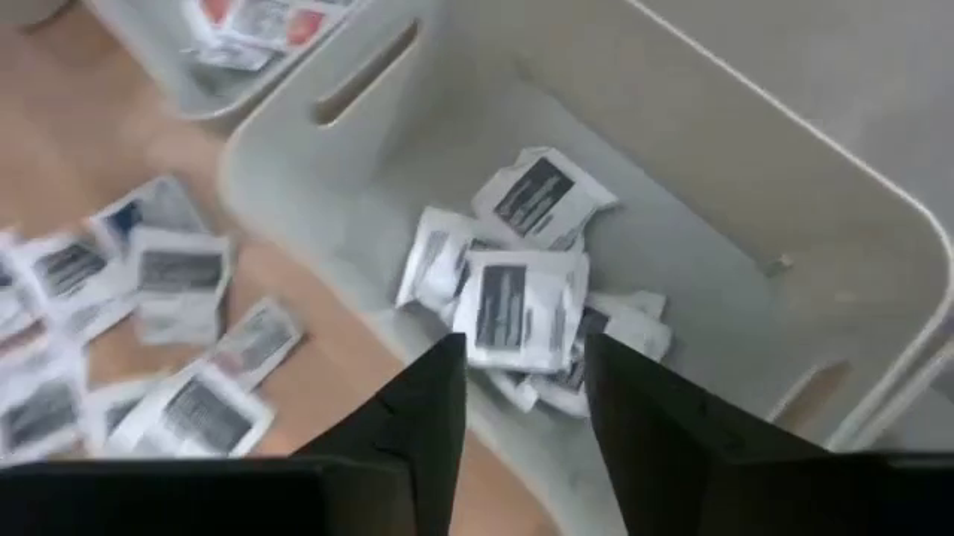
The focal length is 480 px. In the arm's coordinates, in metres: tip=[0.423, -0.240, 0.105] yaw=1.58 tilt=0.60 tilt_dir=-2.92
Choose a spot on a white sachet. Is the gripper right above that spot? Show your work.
White sachet: pixel (538, 201)
Where the gripper would land: (542, 362)
Gap right in the image ~ 0.000 m
Gap up in the image ~ 0.073 m
Image right, in the arm's axes = (cos(yaw), sin(yaw)) = (cos(1.58), sin(1.58)) = (-0.009, 1.000)
Image up, in the arm's axes = (-sin(yaw), cos(yaw)) = (-1.000, -0.009)
Move = gap right * image right + gap up * image up = 0.000 * (-0.009, 1.000) + 0.073 * (-1.000, -0.009) = (-0.073, -0.001) m
New position = tip + move = (0.423, -0.240) + (-0.073, -0.001) = (0.350, -0.241) m
Distance to move = sqrt((-0.073)**2 + (-0.001)**2) = 0.073 m
Lined up (within 0.02 m)? 0.073 >= 0.02, so no
